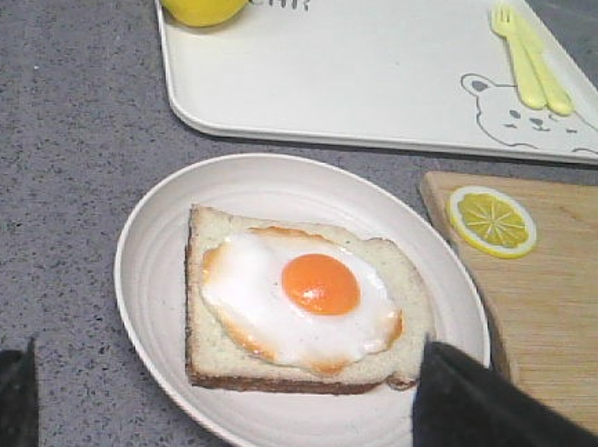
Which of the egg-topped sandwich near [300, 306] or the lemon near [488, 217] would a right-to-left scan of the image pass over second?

The egg-topped sandwich.

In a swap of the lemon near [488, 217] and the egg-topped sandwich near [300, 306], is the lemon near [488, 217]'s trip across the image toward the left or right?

Left.

